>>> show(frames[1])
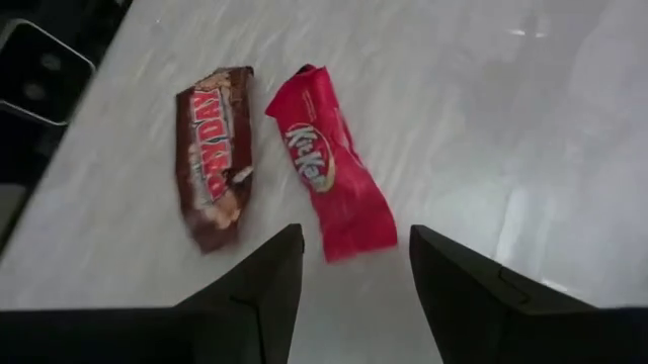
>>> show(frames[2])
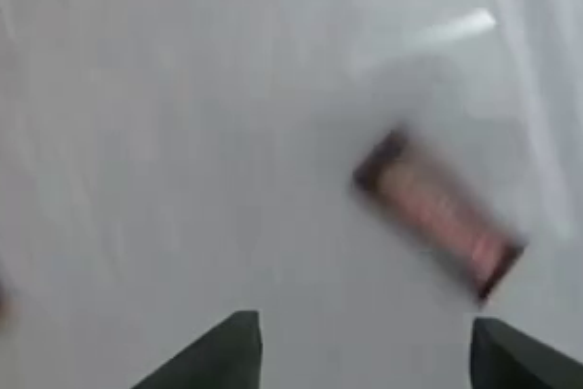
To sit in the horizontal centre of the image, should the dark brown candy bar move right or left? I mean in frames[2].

left

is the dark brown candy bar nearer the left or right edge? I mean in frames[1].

left

